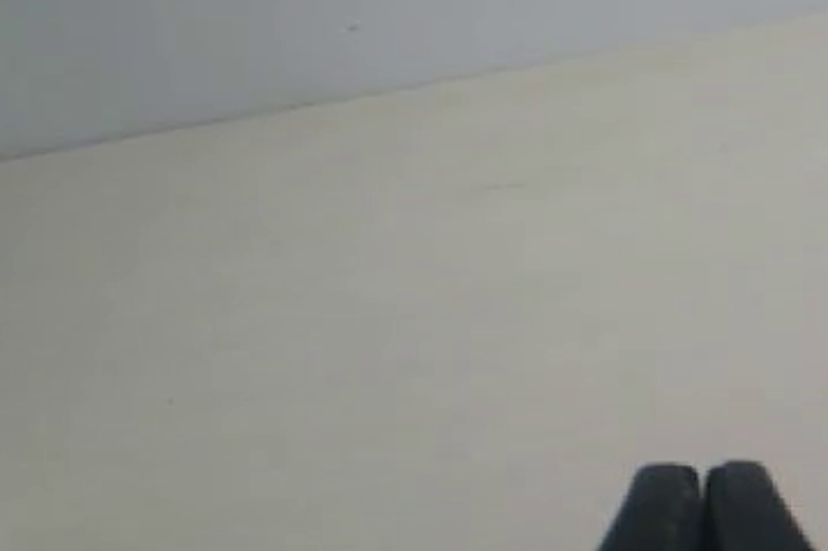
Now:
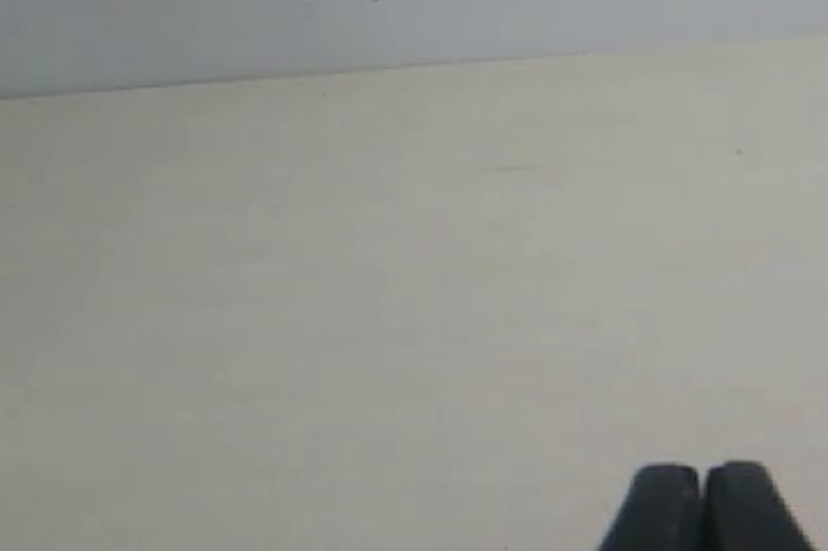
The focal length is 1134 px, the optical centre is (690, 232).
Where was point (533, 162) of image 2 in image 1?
[522, 175]
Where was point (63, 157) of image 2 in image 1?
[59, 215]
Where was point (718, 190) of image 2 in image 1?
[706, 186]
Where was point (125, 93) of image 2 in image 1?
[114, 141]
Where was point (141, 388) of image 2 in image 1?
[159, 445]
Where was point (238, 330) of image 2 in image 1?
[248, 377]
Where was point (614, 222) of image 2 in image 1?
[606, 230]
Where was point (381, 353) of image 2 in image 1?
[389, 387]
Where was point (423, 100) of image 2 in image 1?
[407, 120]
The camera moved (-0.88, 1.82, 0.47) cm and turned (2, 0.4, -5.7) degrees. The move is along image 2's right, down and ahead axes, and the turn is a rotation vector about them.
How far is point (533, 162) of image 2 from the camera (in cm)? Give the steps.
Match in image 1: (522, 175)
Lens distortion: small
Corrected for the turn = (522, 175) rotated by (-2, -0.4, 5.7) degrees = (519, 198)
Shift in y = 198 - 162 = 36 px
Pixels from centre = 198 - 232 = -34 px
Depth = (focal length × move down - pixels from centre × move ahead) / shift = (1134 × 1.82 - (-34) × 0.47) / 36 = (2063.88 - (-15.98)) / 36 = 2079.86 / 36 = 57.8 cm
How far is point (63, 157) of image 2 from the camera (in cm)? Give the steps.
Match in image 1: (59, 215)
Lens distortion: too large to triangulate
Estimated depth ≈ 60.7 cm
